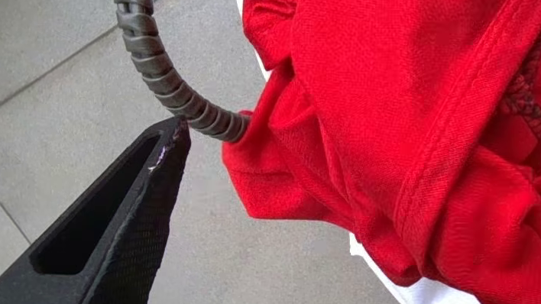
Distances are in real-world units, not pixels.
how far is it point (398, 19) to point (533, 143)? 2.3 inches.
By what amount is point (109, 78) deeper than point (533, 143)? 18.3 inches.
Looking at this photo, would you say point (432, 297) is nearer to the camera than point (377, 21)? No.
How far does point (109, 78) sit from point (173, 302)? 12.0 inches.
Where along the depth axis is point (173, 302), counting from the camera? 27.0 inches.
